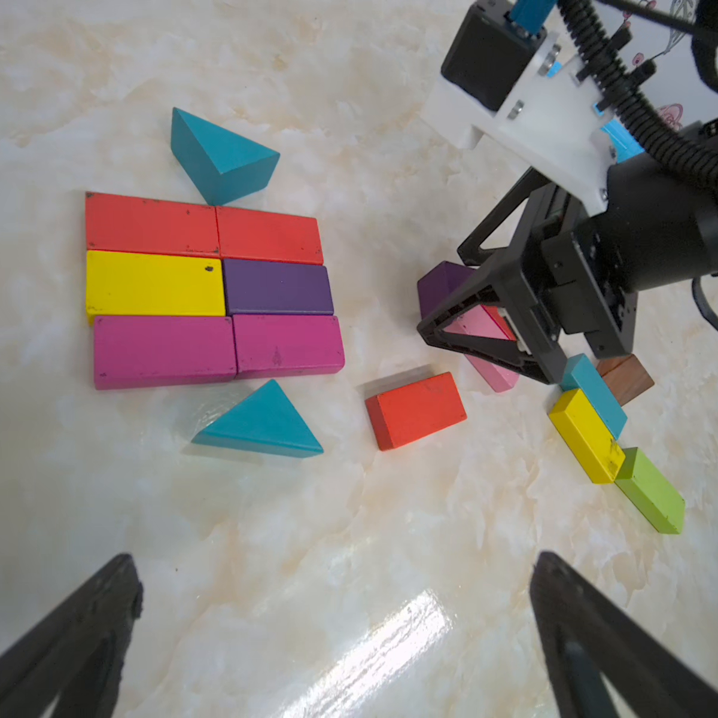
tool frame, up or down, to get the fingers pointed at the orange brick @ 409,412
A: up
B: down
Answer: B
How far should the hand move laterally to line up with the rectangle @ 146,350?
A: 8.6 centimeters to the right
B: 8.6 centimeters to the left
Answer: B
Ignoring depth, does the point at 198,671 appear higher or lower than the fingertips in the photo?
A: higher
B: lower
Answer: B
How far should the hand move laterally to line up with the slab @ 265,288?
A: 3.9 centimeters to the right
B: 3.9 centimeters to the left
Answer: B
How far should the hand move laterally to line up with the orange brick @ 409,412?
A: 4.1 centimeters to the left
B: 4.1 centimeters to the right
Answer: B
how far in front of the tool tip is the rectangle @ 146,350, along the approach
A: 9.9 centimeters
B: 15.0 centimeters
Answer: A
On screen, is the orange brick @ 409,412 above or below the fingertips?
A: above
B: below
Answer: A
